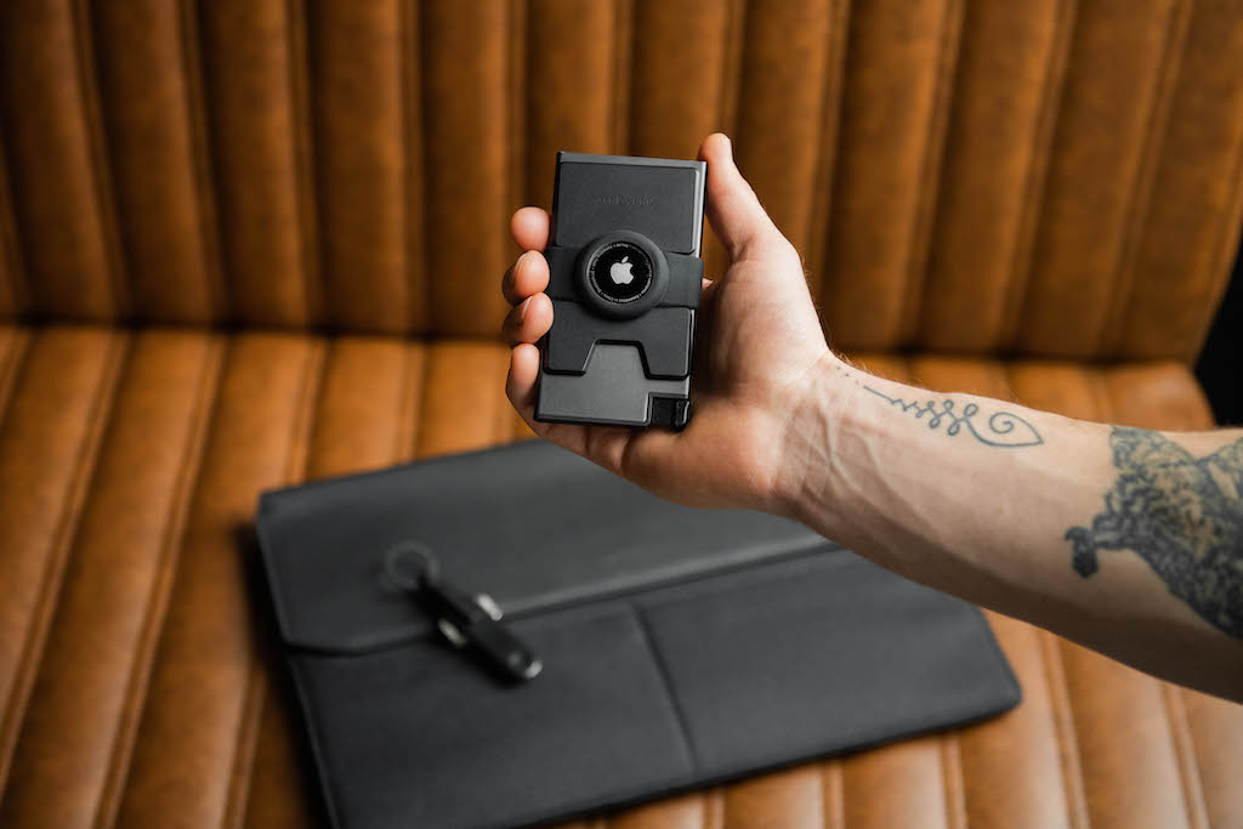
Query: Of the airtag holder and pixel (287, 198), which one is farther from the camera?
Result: Pixel (287, 198)
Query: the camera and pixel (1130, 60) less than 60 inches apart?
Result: Yep
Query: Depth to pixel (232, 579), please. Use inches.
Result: 27.8 inches
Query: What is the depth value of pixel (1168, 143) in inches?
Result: 29.2 inches
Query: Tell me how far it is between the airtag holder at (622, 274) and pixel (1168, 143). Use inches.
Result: 12.1 inches
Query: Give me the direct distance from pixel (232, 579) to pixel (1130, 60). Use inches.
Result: 19.0 inches
